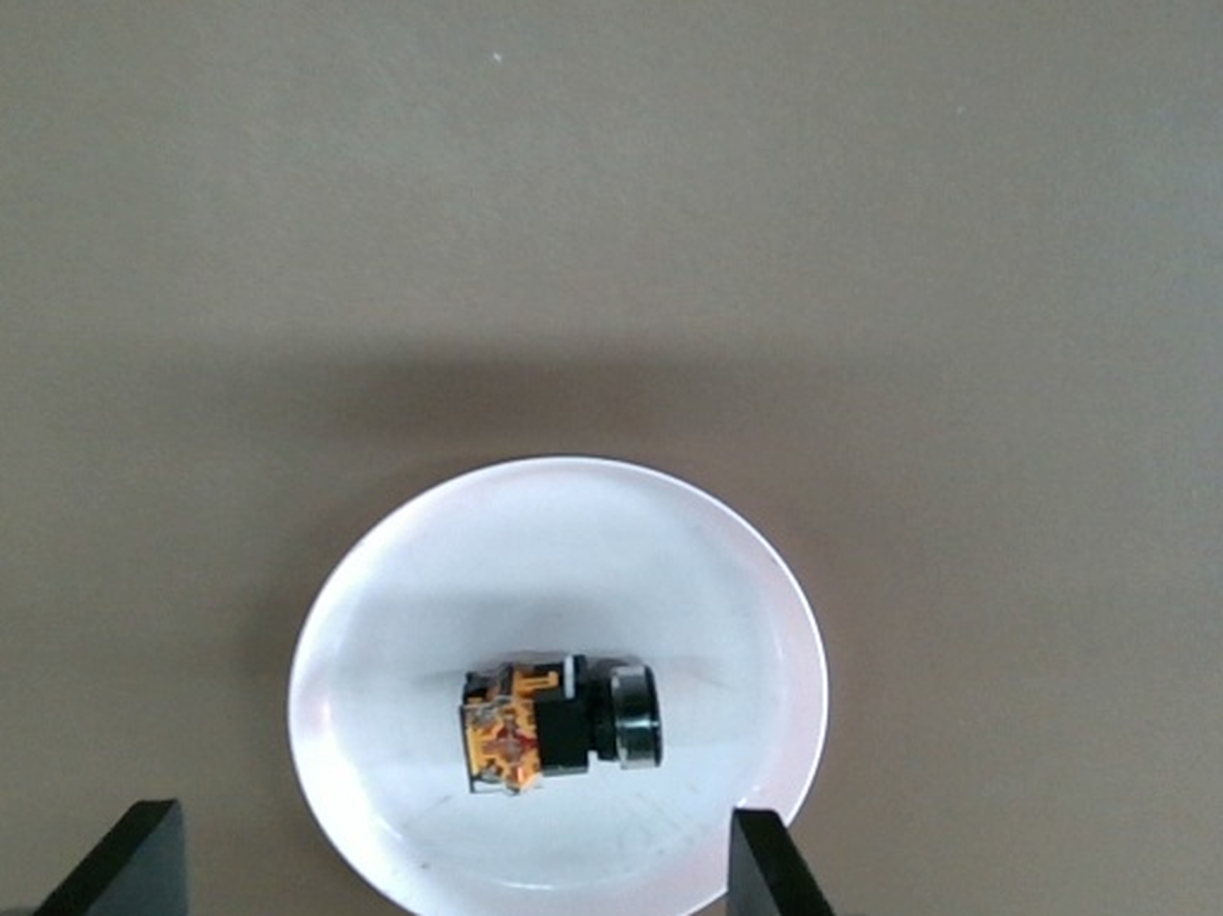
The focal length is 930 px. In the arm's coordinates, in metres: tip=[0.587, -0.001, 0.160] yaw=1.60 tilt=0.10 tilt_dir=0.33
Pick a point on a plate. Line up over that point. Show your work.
Plate: at (545, 555)
Going straight down, the gripper lands at: (476, 567)
Error right in the image ≈ 0.024 m
Error up in the image ≈ 0.003 m
Image right, in the arm's axes = (cos(yaw), sin(yaw)) = (cos(1.60), sin(1.60)) = (-0.029, 1.000)
Image up, in the arm's axes = (-sin(yaw), cos(yaw)) = (-1.000, -0.029)
Move = error right × image right + error up × image up = 0.024 × (-0.029, 1.000) + 0.003 × (-1.000, -0.029) = (-0.004, 0.024) m
Target = tip + move = (0.587, -0.001) + (-0.004, 0.024) = (0.583, 0.023) m
Distance to move = √((-0.004)² + 0.024²) = 0.024 m
Already lined up (within 0.02 m)? 0.024 ≥ 0.02, so no
